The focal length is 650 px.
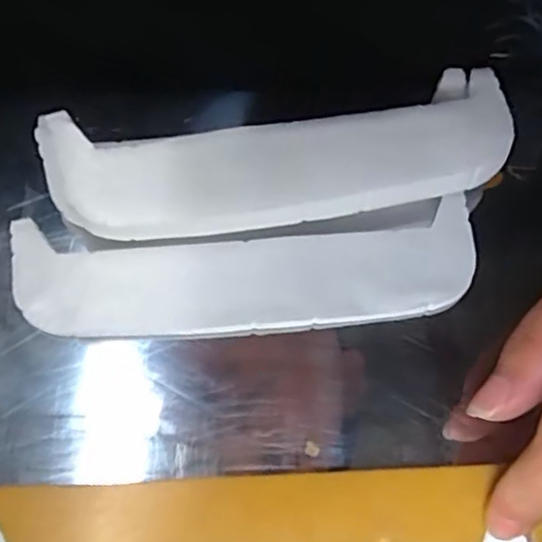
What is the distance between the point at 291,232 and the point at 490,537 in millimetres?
140

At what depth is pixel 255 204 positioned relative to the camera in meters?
0.27

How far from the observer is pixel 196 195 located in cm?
26.6

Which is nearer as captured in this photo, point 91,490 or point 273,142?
point 91,490

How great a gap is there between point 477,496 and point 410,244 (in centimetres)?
10.5

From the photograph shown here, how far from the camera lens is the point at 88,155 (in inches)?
10.39

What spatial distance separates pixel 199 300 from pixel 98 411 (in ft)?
0.20

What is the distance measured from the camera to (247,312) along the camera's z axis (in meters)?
0.27

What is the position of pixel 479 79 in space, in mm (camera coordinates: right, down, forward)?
(93, -86, 295)

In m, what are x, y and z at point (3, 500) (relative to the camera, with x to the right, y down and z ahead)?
(-0.097, 0.083, 0.230)

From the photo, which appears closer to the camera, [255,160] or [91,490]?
[91,490]

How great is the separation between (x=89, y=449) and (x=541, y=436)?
0.16 meters

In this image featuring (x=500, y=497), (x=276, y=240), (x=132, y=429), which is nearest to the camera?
(x=500, y=497)

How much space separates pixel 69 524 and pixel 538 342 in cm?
18.1

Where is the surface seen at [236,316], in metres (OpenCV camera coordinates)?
(-0.014, 0.018, 0.265)

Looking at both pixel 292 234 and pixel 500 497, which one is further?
pixel 292 234

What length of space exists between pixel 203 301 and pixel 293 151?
0.07m

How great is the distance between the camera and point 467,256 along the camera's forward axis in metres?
0.28

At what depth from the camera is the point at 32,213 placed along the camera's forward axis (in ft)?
0.92

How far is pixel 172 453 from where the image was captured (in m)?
0.25

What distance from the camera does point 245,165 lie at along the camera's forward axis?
26.8 cm

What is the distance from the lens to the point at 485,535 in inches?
9.07

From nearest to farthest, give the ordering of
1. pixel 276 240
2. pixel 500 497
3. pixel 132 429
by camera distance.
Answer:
pixel 500 497 < pixel 132 429 < pixel 276 240
